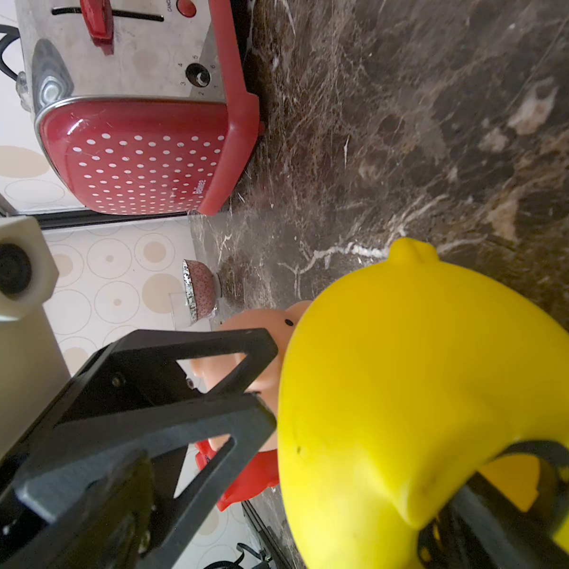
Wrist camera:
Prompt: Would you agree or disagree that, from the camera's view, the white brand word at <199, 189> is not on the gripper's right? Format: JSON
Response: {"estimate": "agree"}

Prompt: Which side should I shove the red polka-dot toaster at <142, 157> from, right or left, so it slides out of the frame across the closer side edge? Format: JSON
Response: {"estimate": "right"}

